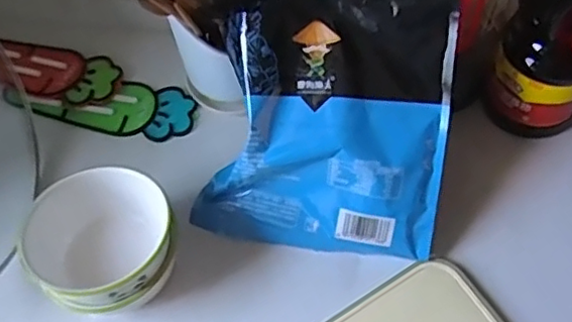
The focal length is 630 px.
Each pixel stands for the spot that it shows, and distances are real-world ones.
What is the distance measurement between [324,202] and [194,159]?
0.180 metres

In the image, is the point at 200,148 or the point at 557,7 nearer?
the point at 557,7

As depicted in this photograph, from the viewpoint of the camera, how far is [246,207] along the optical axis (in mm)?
649

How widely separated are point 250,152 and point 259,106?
0.150ft

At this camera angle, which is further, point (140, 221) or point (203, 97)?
point (203, 97)

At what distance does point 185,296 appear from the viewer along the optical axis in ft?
2.097

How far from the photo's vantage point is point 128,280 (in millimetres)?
554

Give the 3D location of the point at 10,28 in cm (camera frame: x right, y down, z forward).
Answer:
(-35.0, -16.8, 82.5)

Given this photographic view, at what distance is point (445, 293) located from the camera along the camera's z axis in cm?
60.5

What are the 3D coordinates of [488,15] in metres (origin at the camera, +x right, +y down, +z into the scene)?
(0.214, -0.154, 0.650)

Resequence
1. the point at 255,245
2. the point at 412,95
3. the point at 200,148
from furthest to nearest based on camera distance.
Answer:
the point at 200,148, the point at 255,245, the point at 412,95

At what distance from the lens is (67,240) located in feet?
2.001

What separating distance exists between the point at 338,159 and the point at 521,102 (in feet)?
0.757

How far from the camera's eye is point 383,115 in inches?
23.07

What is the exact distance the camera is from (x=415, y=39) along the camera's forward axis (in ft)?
1.882

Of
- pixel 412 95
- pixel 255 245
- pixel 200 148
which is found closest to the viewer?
pixel 412 95

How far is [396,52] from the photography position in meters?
0.577

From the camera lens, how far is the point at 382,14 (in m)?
0.573

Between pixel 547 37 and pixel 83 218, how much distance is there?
1.604 feet

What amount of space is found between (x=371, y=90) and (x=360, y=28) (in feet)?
0.191

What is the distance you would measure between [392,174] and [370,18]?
0.146m

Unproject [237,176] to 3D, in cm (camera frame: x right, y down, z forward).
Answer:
(-4.7, 1.5, 62.1)
